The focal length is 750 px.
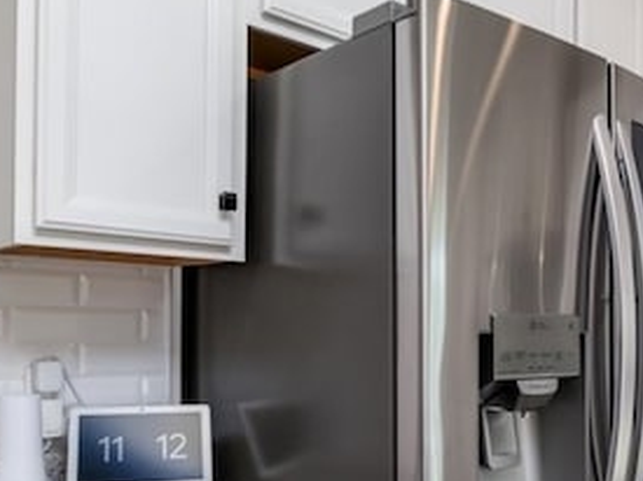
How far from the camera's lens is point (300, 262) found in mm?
1379

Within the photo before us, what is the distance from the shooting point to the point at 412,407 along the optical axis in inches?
42.7

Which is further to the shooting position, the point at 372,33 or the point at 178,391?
the point at 178,391

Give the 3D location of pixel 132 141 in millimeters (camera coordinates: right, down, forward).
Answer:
(-312, -163, 1423)

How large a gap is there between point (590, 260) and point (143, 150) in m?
0.80

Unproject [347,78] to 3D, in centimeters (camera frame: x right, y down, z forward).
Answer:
(5, -26, 130)

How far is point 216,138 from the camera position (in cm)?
150

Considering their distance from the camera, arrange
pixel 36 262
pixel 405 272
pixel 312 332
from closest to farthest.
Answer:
pixel 405 272 → pixel 312 332 → pixel 36 262

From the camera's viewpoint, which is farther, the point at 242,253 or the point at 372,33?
the point at 242,253

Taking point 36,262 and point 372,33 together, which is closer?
point 372,33

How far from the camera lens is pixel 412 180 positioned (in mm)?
1129

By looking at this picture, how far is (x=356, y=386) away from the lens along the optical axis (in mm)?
1197

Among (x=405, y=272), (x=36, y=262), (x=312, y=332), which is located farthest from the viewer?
(x=36, y=262)

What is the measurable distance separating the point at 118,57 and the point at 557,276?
834 millimetres

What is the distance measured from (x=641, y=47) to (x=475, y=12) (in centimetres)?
139

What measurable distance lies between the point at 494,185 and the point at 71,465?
929 millimetres

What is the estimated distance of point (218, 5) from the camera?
60.3 inches

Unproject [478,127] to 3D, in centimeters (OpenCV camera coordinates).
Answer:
(25, -18, 118)

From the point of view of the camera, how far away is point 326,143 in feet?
4.40

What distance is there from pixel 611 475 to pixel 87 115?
1078mm

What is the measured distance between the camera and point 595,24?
2164 mm

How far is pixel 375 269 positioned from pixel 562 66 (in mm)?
493

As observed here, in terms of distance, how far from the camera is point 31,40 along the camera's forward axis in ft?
4.50
